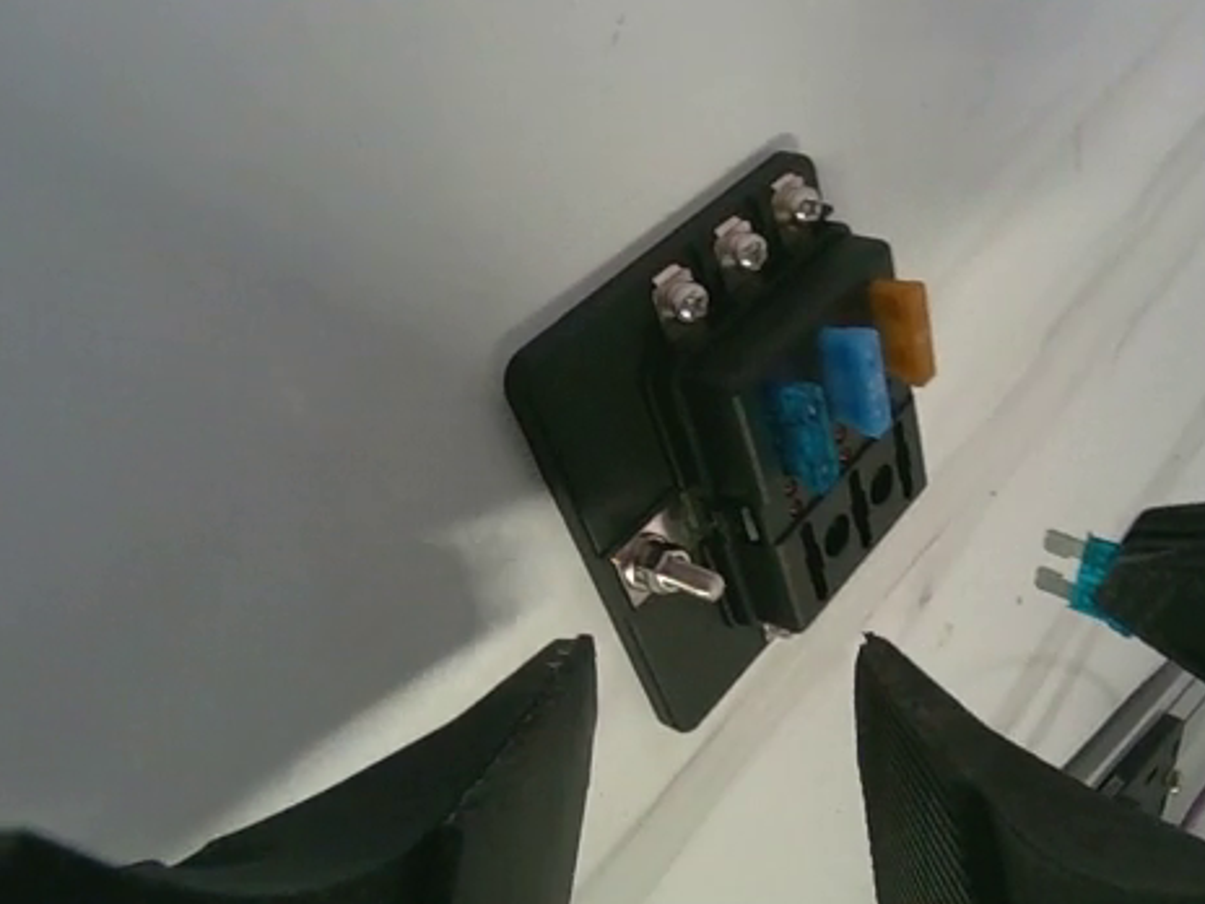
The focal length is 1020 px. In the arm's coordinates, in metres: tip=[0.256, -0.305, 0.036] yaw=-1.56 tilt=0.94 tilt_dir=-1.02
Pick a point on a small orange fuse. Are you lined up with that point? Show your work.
Small orange fuse: pixel (899, 313)
Spot straight below the gripper: (558, 591)
Error right in the image ≈ 0.055 m
Error up in the image ≈ 0.039 m
Image right, in the arm's axes = (cos(yaw), sin(yaw)) = (cos(-1.56), sin(-1.56)) = (0.011, -1.000)
Image up, in the arm's axes = (-sin(yaw), cos(yaw)) = (1.000, 0.011)
Move = error right × image right + error up × image up = 0.055 × (0.011, -1.000) + 0.039 × (1.000, 0.011) = (0.040, -0.055) m
New position = tip + move = (0.256, -0.305) + (0.040, -0.055) = (0.296, -0.360) m
Length of the move = √(0.040² + (-0.055)²) = 0.068 m
Lined up (within 0.02 m)? 0.068 ≥ 0.02, so no
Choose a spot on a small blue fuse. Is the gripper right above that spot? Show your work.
Small blue fuse: pixel (855, 367)
Spot straight below the gripper: (558, 591)
Error right in the image ≈ 0.041 m
Error up in the image ≈ 0.033 m
Image right, in the arm's axes = (cos(yaw), sin(yaw)) = (cos(-1.56), sin(-1.56)) = (0.011, -1.000)
Image up, in the arm's axes = (-sin(yaw), cos(yaw)) = (1.000, 0.011)
Move = error right × image right + error up × image up = 0.041 × (0.011, -1.000) + 0.033 × (1.000, 0.011) = (0.033, -0.041) m
New position = tip + move = (0.256, -0.305) + (0.033, -0.041) = (0.289, -0.346) m
Length of the move = √(0.033² + (-0.041)²) = 0.053 m
Lined up (within 0.02 m)? 0.053 ≥ 0.02, so no
